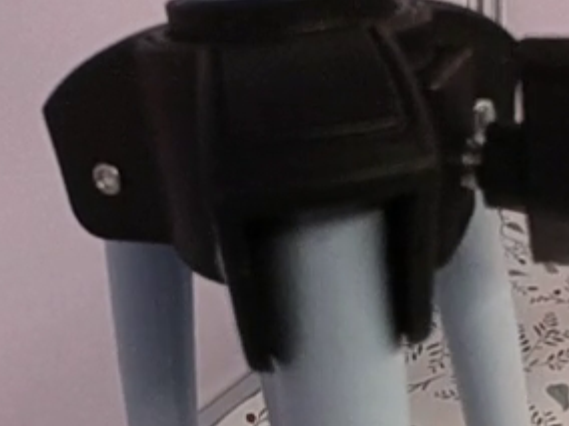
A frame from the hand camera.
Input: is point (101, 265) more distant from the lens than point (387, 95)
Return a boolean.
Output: true
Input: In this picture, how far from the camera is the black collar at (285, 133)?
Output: approximately 5.6 cm
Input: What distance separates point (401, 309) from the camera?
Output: approximately 6.1 cm
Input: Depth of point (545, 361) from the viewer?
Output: approximately 50.1 cm
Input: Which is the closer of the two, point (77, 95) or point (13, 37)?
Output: point (77, 95)
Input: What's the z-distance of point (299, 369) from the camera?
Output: approximately 6.0 cm
